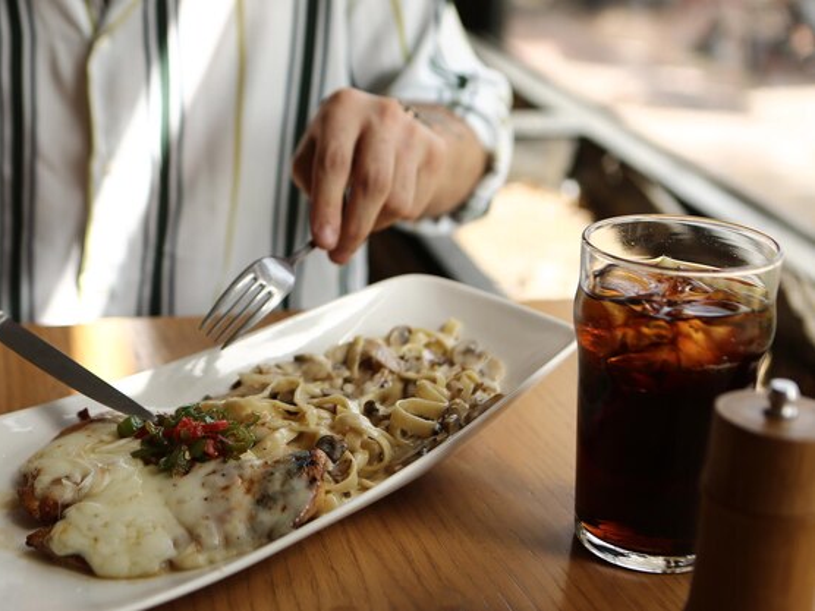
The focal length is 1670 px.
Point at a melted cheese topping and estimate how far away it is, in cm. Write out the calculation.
Position in the image: (161, 506)
Endpoints: (35, 491), (296, 515)
Apparent span = sqrt((296 - 35)^2 + (515 - 491)^2) = 262 px
True span: about 10.6 cm
Distance from the camera = focal length * true span / apparent span = 1670 * 10.6 / 262 = 67.6 cm
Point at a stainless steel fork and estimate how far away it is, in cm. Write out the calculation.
Position in the image: (252, 296)
Endpoints: (208, 337), (312, 242)
Apparent span = sqrt((312 - 208)^2 + (337 - 242)^2) = 141 px
True span: about 7.2 cm
Distance from the camera = focal length * true span / apparent span = 1670 * 7.2 / 141 = 85.3 cm
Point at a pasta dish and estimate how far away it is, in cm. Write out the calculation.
Position in the image: (252, 452)
Endpoints: (28, 539), (499, 364)
Apparent span = sqrt((499 - 28)^2 + (539 - 364)^2) = 502 px
True span: about 21.3 cm
Distance from the camera = focal length * true span / apparent span = 1670 * 21.3 / 502 = 70.9 cm
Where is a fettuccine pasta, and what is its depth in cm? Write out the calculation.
Position in the image: (365, 402)
Endpoints: (201, 405), (500, 375)
Apparent span = sqrt((500 - 201)^2 + (405 - 375)^2) = 301 px
True span: about 14.3 cm
Distance from the camera = focal length * true span / apparent span = 1670 * 14.3 / 301 = 79.3 cm
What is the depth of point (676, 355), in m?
0.651
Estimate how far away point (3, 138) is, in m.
1.094
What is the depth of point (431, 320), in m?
0.908
